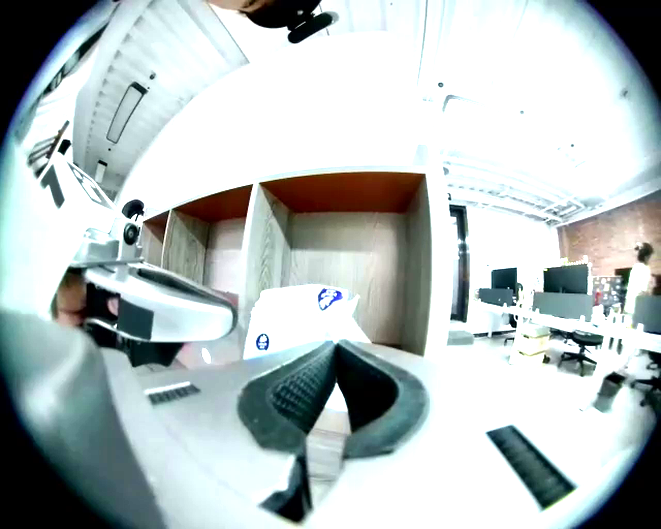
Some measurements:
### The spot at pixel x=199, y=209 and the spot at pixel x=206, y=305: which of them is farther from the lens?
It would be the spot at pixel x=199, y=209.

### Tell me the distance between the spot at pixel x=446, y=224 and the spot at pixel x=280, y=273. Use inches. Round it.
Estimated: 14 inches.

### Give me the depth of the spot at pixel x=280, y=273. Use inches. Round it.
Estimated at 12 inches.

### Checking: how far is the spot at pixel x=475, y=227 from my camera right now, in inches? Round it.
Estimated at 97 inches.

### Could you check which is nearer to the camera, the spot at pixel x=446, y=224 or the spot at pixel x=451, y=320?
The spot at pixel x=446, y=224 sits closer.

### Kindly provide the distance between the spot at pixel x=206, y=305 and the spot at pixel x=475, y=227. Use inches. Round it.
I get 152 inches.

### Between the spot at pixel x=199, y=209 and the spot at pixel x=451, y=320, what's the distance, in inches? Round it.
Estimated: 145 inches.

